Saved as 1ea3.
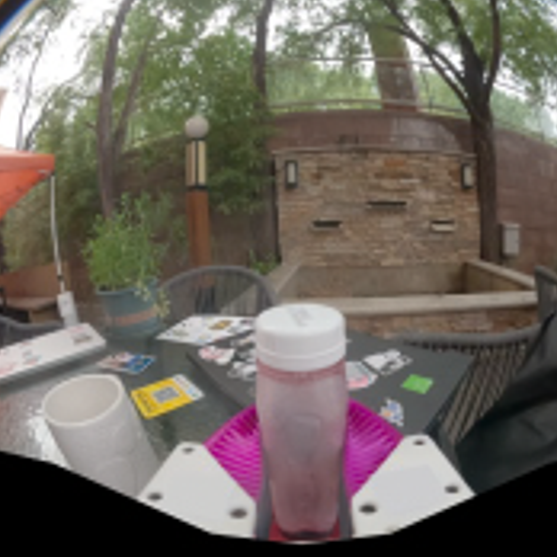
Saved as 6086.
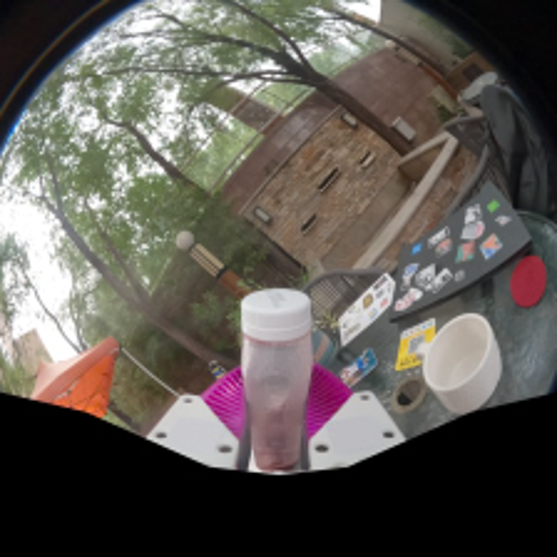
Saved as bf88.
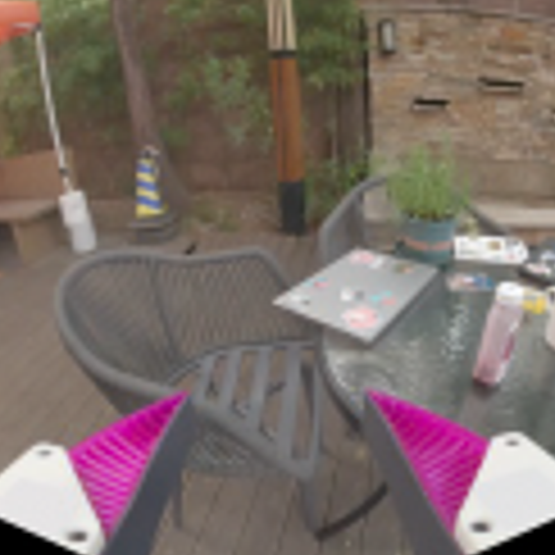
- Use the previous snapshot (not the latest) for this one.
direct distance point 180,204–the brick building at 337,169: 2.36 m
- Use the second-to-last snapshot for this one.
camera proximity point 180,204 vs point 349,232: point 180,204
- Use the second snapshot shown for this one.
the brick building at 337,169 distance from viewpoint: 2.98 m
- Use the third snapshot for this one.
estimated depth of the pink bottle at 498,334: 0.47 m
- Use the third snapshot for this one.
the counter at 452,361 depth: 0.57 m
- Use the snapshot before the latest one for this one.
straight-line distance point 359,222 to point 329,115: 1.89 m
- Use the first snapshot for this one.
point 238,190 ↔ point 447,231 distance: 2.45 m
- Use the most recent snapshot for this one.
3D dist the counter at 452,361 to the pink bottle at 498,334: 0.12 m
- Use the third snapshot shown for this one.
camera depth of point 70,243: 3.12 m
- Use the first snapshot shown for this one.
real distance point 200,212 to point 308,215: 1.28 m
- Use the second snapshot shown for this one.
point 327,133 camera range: 2.84 m
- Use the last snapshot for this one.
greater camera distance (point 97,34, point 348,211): point 97,34
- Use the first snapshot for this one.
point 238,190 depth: 2.75 m
